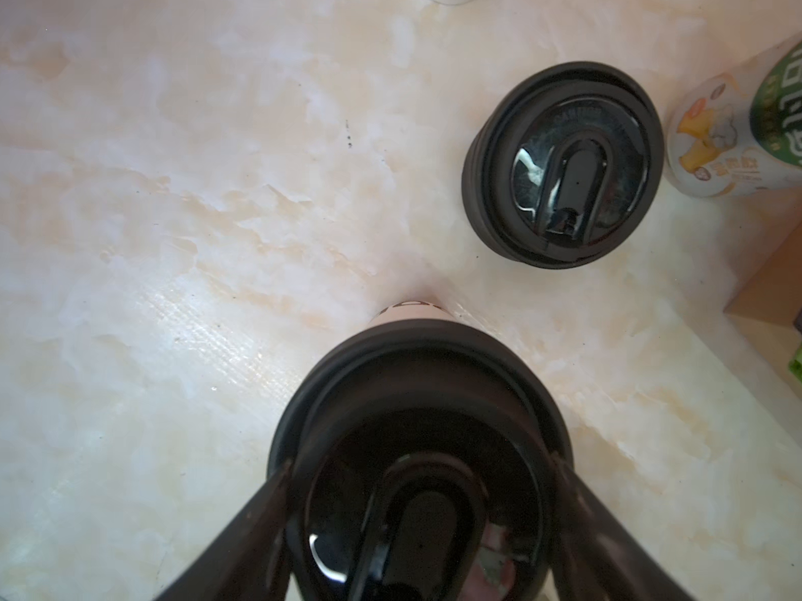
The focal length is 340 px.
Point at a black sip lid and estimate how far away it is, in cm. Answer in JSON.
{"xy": [562, 166], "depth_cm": 15.2}
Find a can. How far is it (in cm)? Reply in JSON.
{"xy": [792, 120], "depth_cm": 14.2}
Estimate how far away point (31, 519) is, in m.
0.211
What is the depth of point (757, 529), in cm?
25.4
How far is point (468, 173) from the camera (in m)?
0.183
